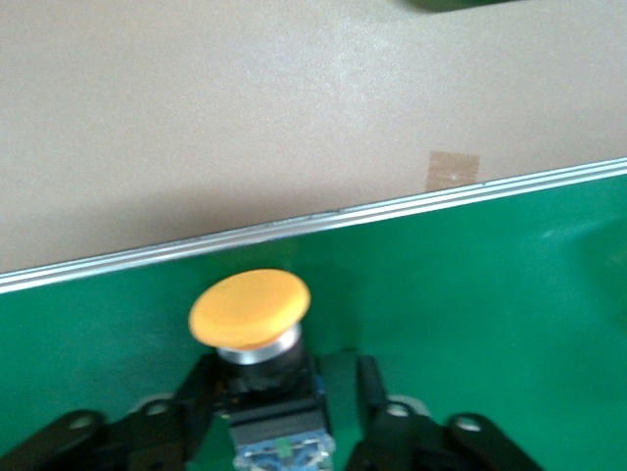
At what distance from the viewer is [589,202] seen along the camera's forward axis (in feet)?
0.494

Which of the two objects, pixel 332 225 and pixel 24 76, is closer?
pixel 332 225

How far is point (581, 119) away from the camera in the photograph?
21.4 centimetres

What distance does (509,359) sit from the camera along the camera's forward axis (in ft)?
0.540

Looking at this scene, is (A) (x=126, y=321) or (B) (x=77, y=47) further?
(B) (x=77, y=47)

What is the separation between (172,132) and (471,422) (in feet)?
0.601

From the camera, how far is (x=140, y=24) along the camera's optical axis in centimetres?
18.3

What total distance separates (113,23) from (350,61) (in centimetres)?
11.8

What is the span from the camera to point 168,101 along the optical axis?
193 millimetres

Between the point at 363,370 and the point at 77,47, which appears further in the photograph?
the point at 77,47

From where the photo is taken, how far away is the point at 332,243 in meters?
0.146

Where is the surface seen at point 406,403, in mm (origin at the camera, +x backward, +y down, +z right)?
(-115, 51, 28)

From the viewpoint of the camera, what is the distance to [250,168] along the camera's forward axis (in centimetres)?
20.5

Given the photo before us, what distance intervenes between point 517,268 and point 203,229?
15.6 cm

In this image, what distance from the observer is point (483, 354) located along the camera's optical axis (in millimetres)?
163

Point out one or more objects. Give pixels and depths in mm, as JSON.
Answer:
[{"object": "orange-capped button", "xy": [250, 313], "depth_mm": 121}]

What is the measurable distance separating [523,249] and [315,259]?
3.34 inches

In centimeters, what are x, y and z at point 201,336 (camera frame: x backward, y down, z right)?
(-12.1, 3.2, -3.7)
